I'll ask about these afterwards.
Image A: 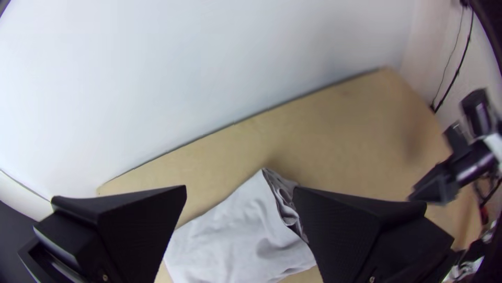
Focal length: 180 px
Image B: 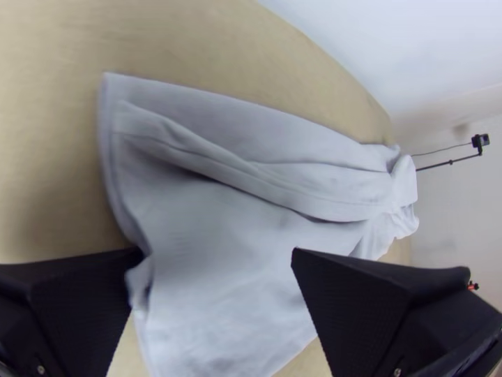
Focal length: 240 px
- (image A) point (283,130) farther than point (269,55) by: 77 mm
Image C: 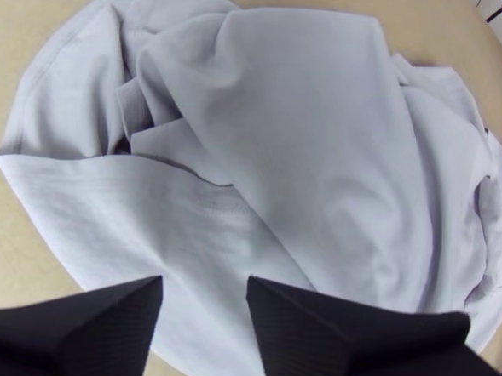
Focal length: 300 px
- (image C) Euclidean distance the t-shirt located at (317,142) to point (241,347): 131 mm
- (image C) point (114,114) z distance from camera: 162 mm
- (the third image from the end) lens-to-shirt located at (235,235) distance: 332 mm
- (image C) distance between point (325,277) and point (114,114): 160 mm
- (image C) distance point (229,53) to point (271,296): 141 mm
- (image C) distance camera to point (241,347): 157 mm
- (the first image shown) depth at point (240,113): 498 mm
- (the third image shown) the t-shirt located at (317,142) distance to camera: 176 mm
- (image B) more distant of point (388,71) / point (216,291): Point (388,71)
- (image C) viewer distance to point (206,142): 161 mm
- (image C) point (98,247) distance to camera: 149 mm
